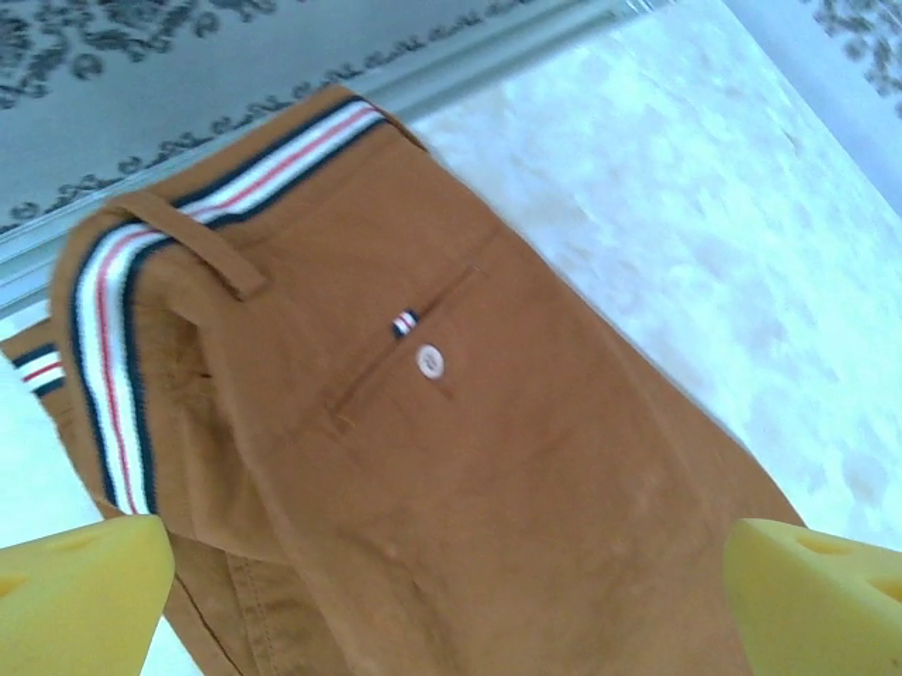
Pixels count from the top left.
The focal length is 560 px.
<question>How far must the fingertips go to be at the cloth located at (493, 465)? Use mm.</question>
<answer>That's about 162 millimetres.</answer>
<question>In this picture, the striped waistband located at (120, 354) is left of the gripper or right?</question>
<answer>I'd say left.</answer>
<question>gripper pushed 50 millimetres where it points... still short of the striped waistband located at (120, 354)?</question>
<answer>Yes.</answer>
<question>Estimate how far the buttoned back pocket located at (431, 364) sits to the left or right of the gripper tips. Use mm.</question>
<answer>Around 6 millimetres left.</answer>
<question>how far is the buttoned back pocket located at (431, 364) in front of gripper along the direction its pointing
Use mm.</question>
<answer>Something like 149 millimetres.</answer>
